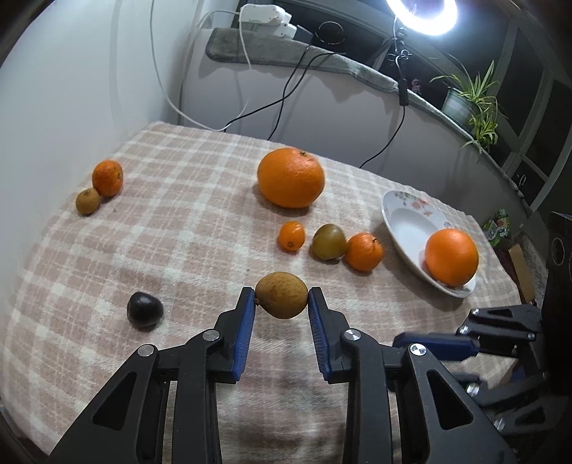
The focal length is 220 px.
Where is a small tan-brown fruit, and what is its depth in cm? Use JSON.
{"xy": [282, 294], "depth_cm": 11.3}
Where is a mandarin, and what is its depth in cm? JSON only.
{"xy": [363, 251], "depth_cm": 19.0}
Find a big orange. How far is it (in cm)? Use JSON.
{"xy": [290, 177], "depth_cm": 20.8}
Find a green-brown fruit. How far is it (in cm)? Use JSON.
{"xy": [328, 242], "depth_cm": 19.2}
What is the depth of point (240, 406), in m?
0.101
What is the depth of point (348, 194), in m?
0.299
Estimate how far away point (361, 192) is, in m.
0.318
